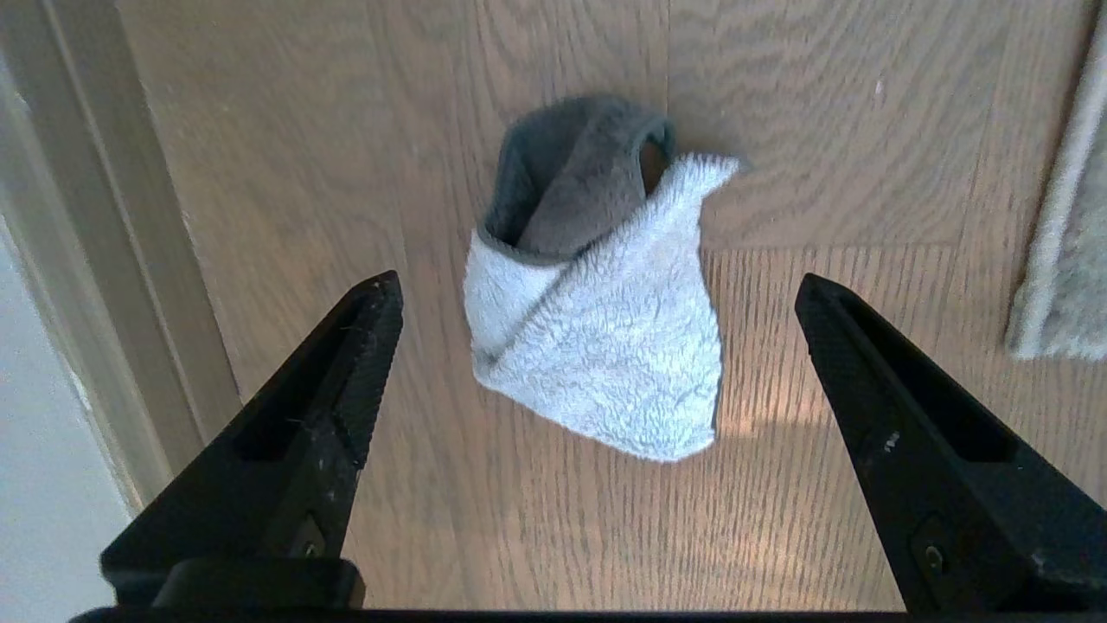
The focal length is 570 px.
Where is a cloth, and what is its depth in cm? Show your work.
Position in the image: (593, 325)
Opposite edges: (583, 434), (614, 98)
Apparent size = sqrt((614 - 583)^2 + (434 - 98)^2) = 337 px
Physical size ≈ 14.4 cm
Distance from the camera = focal length * physical size / apparent size = 570 * 14.4 / 337 = 24.4 cm
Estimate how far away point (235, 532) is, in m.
0.065
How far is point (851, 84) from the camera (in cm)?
22.1
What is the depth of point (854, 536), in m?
0.316
